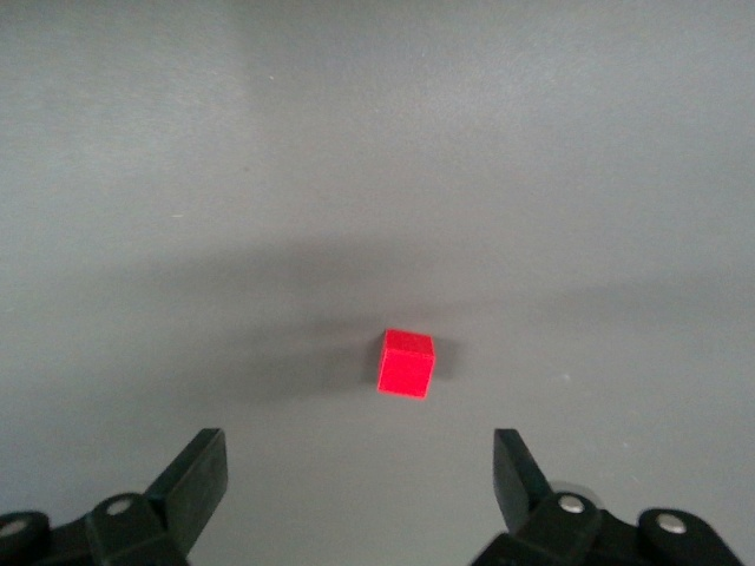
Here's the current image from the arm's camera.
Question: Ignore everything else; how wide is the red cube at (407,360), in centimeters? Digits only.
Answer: 4

